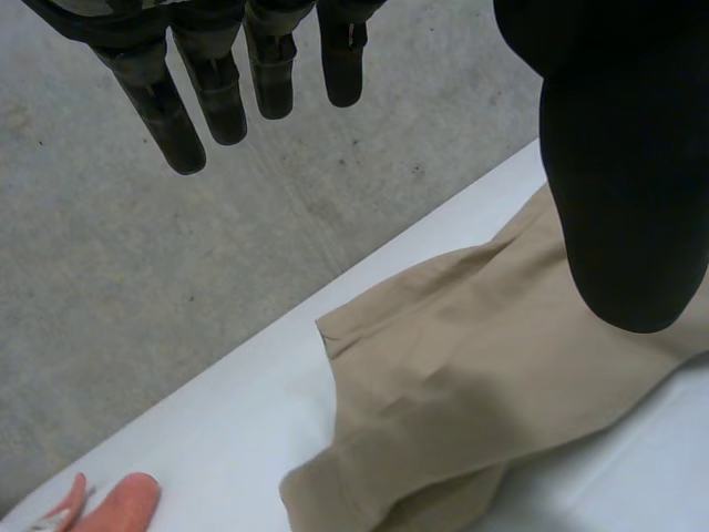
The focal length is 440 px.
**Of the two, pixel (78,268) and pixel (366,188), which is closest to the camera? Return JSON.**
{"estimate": "pixel (78,268)"}

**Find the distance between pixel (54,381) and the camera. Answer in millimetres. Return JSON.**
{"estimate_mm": 583}

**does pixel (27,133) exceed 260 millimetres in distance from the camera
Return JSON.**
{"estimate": true}

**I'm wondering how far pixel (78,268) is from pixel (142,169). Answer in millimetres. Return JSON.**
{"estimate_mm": 160}

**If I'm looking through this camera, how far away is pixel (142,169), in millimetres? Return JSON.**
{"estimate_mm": 599}

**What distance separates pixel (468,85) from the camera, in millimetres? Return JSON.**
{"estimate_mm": 766}

